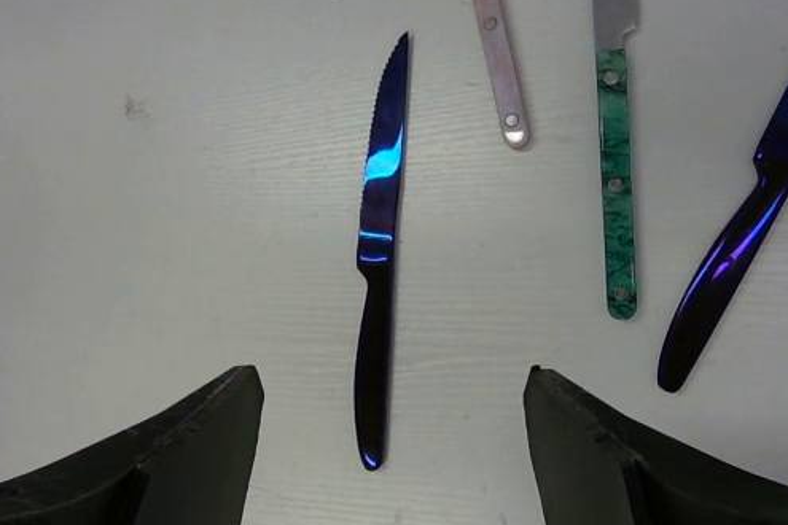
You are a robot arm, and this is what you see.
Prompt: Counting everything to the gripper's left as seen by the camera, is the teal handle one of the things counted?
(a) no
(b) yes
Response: (a)

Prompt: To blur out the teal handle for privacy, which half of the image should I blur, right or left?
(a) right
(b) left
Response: (a)

